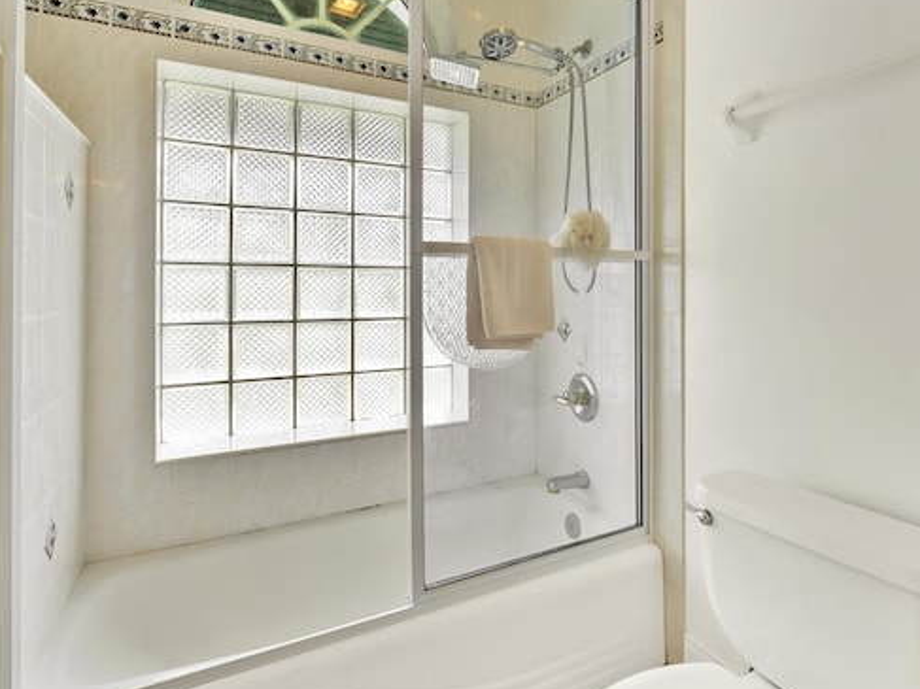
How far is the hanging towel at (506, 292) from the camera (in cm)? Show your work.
Edges: (511, 237), (511, 348)
Real span ≈ 27.6 cm
Apparent span = 348 - 237 = 111 px
Focal length ≈ 540 px
Distance from the camera = focal length * real span / apparent span = 540 * 27.6 / 111 = 134.3 cm
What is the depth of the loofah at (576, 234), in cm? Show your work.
Edges: (550, 239), (610, 239)
Real span ≈ 16.5 cm
Apparent span = 610 - 550 = 60 px
Distance from the camera = focal length * real span / apparent span = 540 * 16.5 / 60 = 148.5 cm
